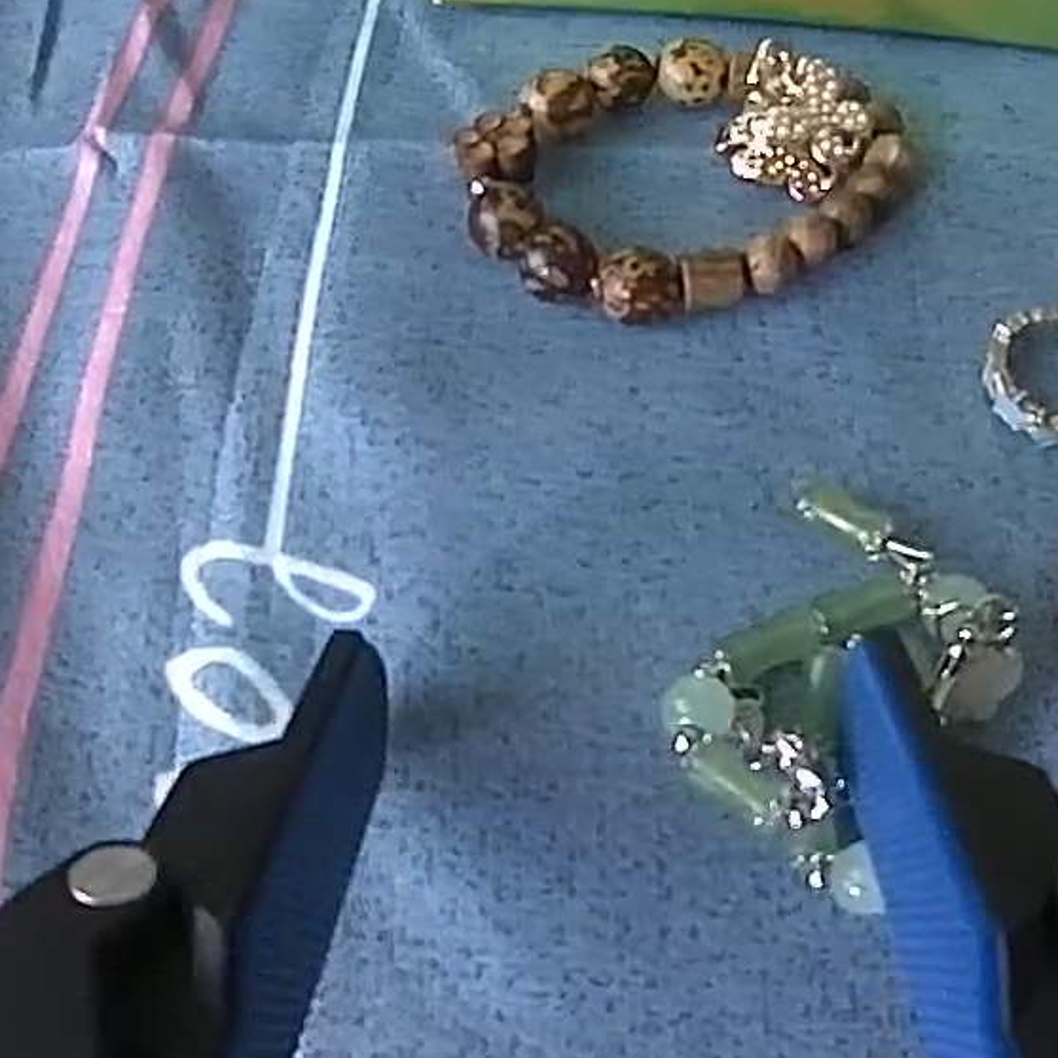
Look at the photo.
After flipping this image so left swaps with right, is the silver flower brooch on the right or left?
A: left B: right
A

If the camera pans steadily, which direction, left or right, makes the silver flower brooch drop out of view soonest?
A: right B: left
B

